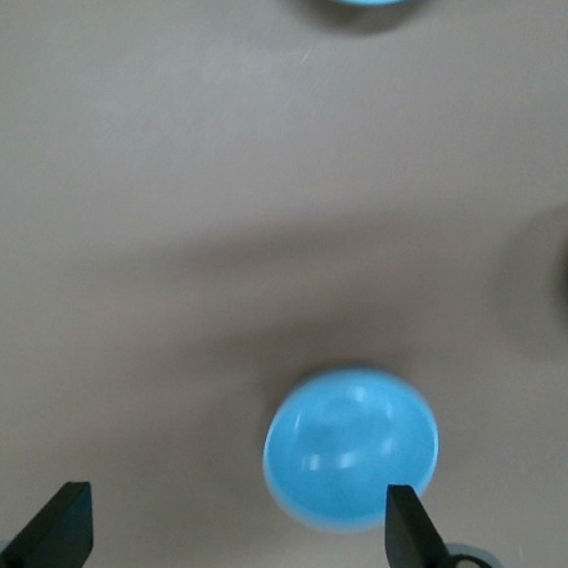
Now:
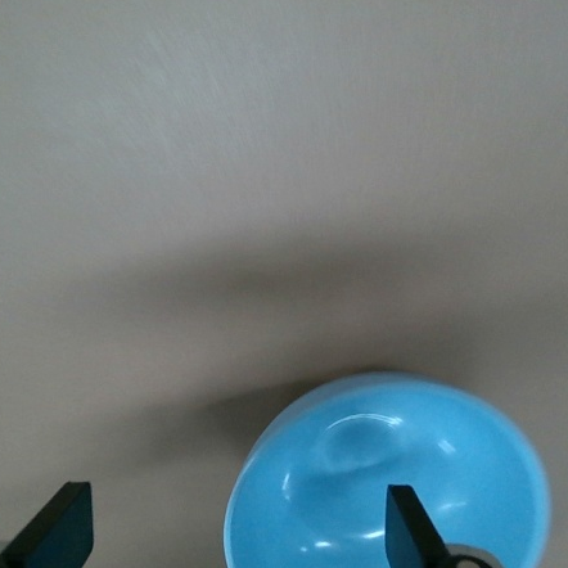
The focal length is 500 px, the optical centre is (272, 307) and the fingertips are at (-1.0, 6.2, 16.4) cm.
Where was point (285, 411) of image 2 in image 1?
[296, 391]
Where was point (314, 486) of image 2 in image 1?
[313, 431]
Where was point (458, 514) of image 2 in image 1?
[393, 452]
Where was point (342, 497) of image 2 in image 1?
[330, 437]
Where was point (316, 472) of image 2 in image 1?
[315, 423]
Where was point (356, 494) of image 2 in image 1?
[338, 434]
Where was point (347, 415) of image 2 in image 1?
[334, 395]
